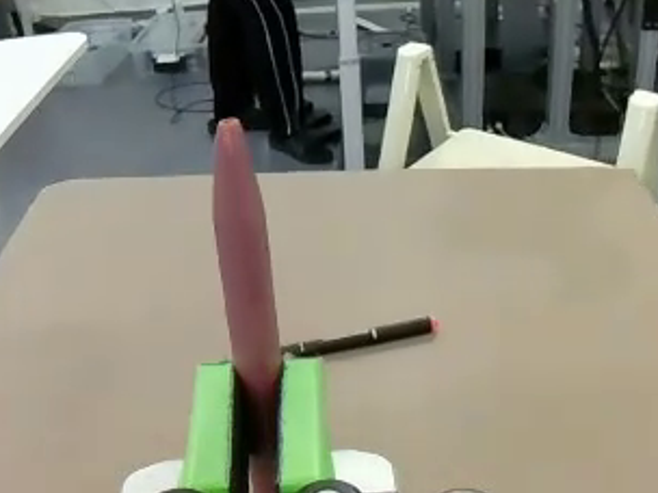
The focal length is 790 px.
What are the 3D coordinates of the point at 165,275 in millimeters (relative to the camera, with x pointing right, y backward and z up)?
(-134, -636, -25)

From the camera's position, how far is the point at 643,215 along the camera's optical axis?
68.6 centimetres

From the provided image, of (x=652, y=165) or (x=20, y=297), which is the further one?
(x=652, y=165)

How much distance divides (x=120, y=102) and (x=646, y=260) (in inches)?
115.12

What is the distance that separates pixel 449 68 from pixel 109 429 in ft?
8.229

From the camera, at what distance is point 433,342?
557 millimetres

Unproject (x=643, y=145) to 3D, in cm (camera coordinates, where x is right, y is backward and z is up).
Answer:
(42.5, -99.6, 13.0)

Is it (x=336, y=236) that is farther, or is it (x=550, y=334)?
(x=336, y=236)

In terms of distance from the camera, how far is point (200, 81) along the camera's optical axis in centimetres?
336.7

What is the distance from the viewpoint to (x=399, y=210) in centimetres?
70.5

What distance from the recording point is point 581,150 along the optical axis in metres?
2.396

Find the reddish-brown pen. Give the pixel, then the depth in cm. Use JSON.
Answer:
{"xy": [247, 295], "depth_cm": 13.5}

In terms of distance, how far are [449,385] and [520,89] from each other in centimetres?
226.7

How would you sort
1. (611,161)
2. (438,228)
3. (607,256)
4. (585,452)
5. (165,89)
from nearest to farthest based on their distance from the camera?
(585,452) → (607,256) → (438,228) → (611,161) → (165,89)

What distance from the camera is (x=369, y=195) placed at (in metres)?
0.731

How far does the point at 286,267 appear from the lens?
638 mm

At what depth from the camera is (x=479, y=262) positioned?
634mm

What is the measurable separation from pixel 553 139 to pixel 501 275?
1.904 m
